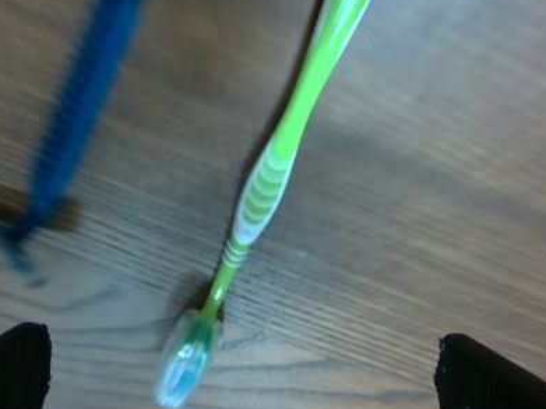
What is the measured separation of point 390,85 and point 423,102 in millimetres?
13

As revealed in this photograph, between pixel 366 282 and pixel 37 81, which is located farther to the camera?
pixel 366 282

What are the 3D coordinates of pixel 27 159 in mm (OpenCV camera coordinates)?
(-89, -16, 158)

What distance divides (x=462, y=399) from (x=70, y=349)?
0.160 meters

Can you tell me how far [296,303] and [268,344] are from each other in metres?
0.023

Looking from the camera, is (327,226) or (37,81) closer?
(37,81)

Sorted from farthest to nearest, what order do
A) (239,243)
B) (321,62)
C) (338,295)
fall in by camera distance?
1. (338,295)
2. (239,243)
3. (321,62)

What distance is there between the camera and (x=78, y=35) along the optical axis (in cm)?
14.3

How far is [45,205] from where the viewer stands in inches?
6.25

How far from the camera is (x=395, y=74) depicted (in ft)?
0.498

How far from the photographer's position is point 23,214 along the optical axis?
0.165 m

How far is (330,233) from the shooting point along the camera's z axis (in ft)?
0.568

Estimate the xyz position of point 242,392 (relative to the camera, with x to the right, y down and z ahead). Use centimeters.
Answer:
(-1.4, 8.3, 20.1)

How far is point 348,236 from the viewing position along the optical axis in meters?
0.174

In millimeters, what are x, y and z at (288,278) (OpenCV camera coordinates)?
(6, 29, 180)

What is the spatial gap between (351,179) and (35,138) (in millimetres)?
114

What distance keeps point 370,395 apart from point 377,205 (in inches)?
3.53

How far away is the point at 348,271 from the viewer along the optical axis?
0.179 m

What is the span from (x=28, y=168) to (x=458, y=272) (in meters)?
0.167

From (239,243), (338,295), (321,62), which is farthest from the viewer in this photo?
(338,295)

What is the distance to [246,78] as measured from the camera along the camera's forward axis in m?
0.150

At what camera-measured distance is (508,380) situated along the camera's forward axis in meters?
0.075
